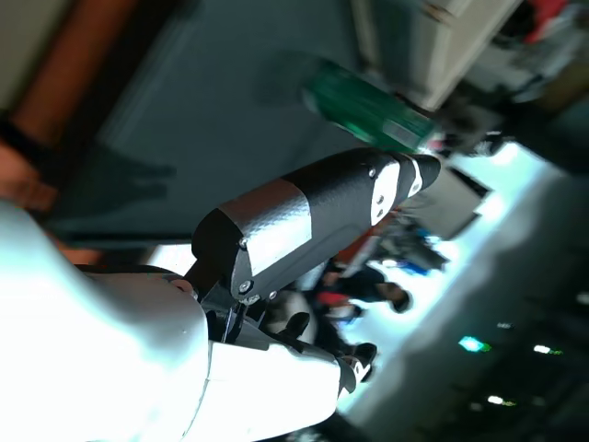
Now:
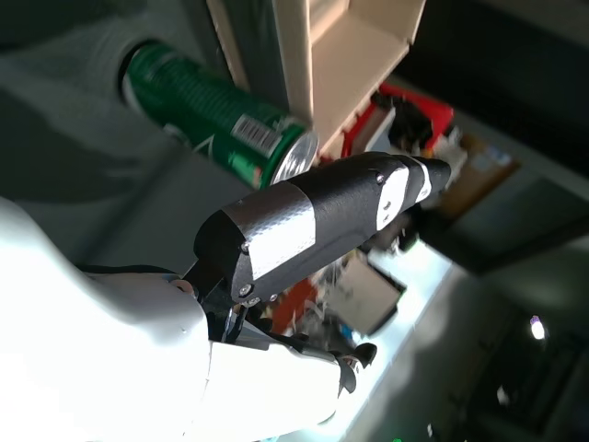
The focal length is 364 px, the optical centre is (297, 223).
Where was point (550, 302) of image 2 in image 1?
out of view
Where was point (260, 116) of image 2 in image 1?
[406, 120]
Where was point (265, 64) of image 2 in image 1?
[399, 64]
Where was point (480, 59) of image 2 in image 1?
out of view
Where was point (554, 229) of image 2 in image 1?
out of view
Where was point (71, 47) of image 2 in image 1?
[285, 86]
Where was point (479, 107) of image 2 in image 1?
out of view
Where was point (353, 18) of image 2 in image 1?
out of view
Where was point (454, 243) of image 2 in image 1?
[551, 141]
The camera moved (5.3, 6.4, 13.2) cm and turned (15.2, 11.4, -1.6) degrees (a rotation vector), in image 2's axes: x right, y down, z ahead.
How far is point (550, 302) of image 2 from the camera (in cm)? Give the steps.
Same point in image 1: out of view, so can't triangulate
Depth by eye ≈ 409.6 cm
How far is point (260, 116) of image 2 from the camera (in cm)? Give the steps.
Same point in image 1: (406, 120)
Lens distortion: small
Corrected for the turn = (406, 120) rotated by (-15.2, -11.4, 1.6) degrees = (329, 223)
Parallax in y = 223 - 116 = 107 px
Pixels from centre = 223 - 223 = 0 px
Depth = (focal length × move down - pixels from centre × move ahead) / parallax = (364 × 6.4 - 0 × 13.2) / 107 = (2329.6 - 0) / 107 = 2329.6 / 107 = 21.8 cm
